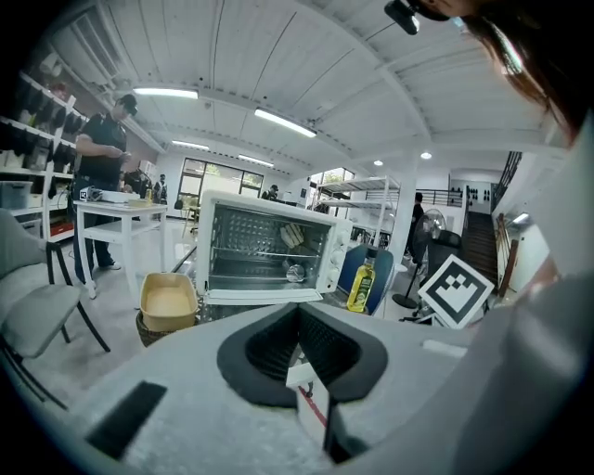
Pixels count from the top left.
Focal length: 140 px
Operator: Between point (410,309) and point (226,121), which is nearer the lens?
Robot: point (410,309)
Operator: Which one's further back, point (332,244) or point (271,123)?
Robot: point (271,123)
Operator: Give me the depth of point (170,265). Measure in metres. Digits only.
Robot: 1.7
